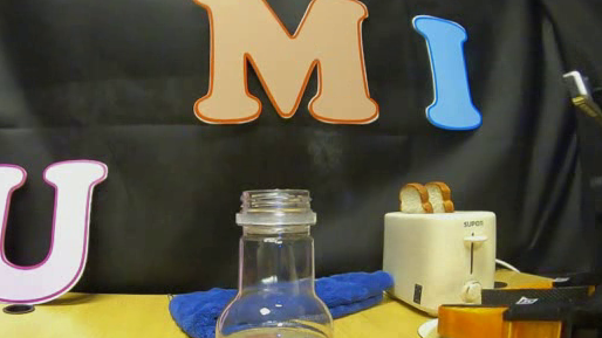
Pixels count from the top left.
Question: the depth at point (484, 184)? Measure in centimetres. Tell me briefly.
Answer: Looks like 77.5 cm.

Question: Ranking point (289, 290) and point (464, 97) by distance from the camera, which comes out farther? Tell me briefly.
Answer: Farther: point (464, 97)

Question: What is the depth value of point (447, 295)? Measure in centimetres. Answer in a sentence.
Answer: I'd estimate 48.0 cm.

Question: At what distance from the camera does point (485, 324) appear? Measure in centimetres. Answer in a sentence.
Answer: It's roughly 21.6 cm from the lens.

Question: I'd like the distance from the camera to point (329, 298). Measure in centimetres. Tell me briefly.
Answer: 52.0 cm, roughly.

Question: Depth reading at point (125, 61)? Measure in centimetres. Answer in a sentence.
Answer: It's 60.8 cm away.

